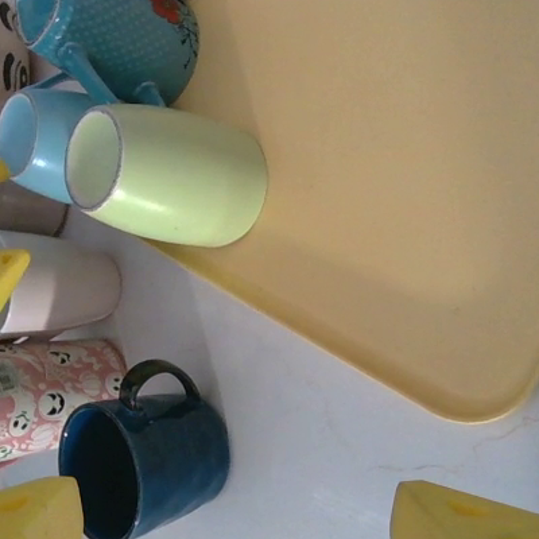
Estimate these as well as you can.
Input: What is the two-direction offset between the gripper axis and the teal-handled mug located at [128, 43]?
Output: 0.070 m left, 0.075 m up
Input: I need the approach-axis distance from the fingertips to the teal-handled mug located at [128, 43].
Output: approximately 0.316 m
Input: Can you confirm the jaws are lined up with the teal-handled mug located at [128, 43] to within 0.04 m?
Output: no
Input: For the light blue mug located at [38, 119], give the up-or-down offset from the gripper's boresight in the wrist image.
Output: 0.033 m up
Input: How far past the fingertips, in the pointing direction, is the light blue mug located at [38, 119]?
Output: approximately 0.280 m
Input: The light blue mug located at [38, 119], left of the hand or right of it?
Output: left
